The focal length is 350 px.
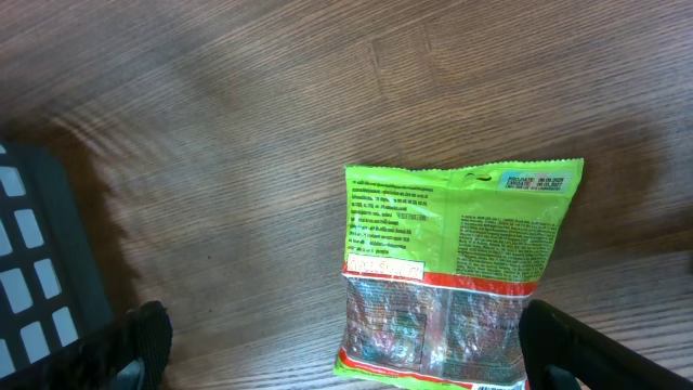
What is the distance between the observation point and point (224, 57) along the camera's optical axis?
0.26 m

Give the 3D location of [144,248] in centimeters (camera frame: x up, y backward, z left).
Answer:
(-4.3, -28.5, 16.6)

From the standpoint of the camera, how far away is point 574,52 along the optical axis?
224 mm

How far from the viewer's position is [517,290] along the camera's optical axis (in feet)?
0.71

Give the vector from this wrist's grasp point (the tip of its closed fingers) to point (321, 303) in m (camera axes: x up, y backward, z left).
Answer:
(-0.049, -0.174, 0.020)

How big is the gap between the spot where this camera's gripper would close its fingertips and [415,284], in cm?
14.1

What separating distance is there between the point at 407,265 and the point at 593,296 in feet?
0.44

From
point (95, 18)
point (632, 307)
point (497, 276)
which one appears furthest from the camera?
point (95, 18)

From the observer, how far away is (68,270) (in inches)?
10.33

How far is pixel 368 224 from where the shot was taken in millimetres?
230

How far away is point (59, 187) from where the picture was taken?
0.900 feet

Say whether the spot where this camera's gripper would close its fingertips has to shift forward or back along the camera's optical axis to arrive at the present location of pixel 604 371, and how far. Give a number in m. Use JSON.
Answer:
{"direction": "back", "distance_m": 0.031}

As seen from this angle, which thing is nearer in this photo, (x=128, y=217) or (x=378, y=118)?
(x=378, y=118)

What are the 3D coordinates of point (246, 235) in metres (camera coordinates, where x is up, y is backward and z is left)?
(-0.030, -0.271, 0.078)

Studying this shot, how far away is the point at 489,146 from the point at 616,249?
0.11 metres

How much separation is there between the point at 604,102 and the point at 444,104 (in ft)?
0.33

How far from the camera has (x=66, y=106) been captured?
0.28m

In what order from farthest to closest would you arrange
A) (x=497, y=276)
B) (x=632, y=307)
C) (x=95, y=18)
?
1. (x=95, y=18)
2. (x=632, y=307)
3. (x=497, y=276)

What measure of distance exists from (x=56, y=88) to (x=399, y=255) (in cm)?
29.8

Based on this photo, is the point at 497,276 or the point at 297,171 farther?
the point at 297,171

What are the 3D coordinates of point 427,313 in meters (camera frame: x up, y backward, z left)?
(-0.076, -0.229, -0.052)

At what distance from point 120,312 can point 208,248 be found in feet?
0.34

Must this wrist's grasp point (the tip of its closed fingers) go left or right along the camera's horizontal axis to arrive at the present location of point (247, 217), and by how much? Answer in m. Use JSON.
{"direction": "left", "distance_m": 0.076}

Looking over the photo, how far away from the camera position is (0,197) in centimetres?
22.3

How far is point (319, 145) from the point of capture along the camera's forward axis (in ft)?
0.84

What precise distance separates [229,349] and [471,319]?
19.2 centimetres

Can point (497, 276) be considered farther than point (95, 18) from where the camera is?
No
